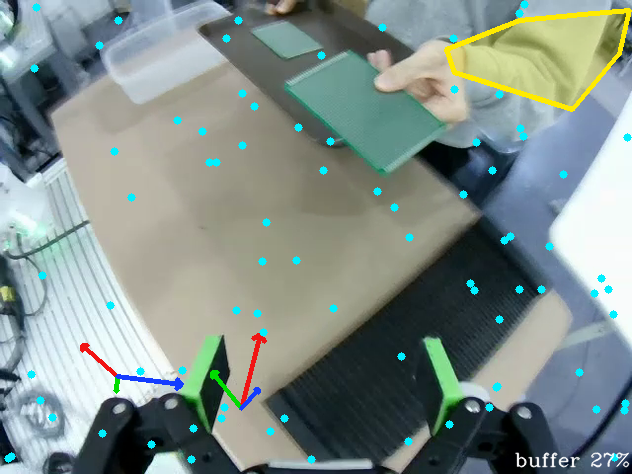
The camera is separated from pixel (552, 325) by 0.53 m.
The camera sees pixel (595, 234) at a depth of 0.60 m.
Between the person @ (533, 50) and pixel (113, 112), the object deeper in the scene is pixel (113, 112).
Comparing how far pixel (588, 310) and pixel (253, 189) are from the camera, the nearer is pixel (253, 189).
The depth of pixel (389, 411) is 0.47 m.
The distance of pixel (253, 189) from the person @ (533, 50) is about 0.54 m.
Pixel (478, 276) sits 0.55 m from the camera.
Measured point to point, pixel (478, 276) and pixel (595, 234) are 0.36 m apart.
